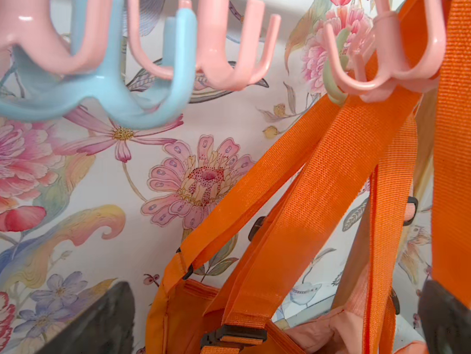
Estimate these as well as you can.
**Ignoring left-right and up-down, how far ahead of the fingers along the approach axis is the pink plastic hook located at (383,61)? Give it in cm. Return JSON.**
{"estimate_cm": 7.8}

**Test item: indicate whether the pink plastic hook located at (383,61) is located left or right of the gripper. Return JSON.**
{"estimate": "right"}

**Up or down, going by the wrist camera, to point the end effector at the pink plastic hook located at (383,61)? Return JSON.**
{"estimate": "up"}

